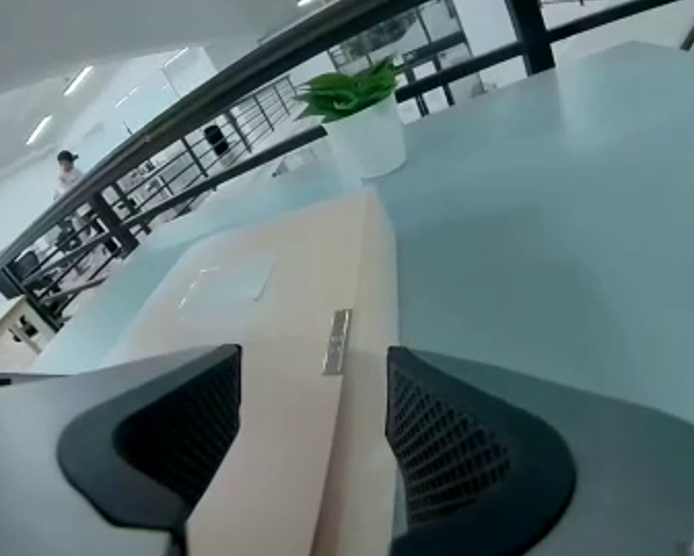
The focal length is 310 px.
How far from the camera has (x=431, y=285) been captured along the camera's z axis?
235 mm

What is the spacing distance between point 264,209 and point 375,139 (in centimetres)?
24.0

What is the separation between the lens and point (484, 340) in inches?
7.32

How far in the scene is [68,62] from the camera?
1593mm

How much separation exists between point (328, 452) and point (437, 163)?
341mm

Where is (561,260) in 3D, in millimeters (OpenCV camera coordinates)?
(147, -6, 196)

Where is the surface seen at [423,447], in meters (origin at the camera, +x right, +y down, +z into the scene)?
(0.021, 0.047, 0.085)

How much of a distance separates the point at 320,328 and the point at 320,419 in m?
0.051

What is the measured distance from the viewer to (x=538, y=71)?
19.69 inches

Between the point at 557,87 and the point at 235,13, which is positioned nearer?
the point at 557,87

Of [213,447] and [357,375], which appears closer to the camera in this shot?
[213,447]

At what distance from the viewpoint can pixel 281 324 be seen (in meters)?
0.183

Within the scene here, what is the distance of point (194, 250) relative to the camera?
33.2 centimetres

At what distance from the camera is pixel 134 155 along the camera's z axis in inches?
28.23

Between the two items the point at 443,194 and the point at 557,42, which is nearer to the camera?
the point at 443,194

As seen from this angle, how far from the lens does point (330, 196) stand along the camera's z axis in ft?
1.397

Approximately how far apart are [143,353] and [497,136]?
430 mm

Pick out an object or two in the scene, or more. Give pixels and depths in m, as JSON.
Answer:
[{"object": "folder", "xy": [268, 293], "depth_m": 0.211}]
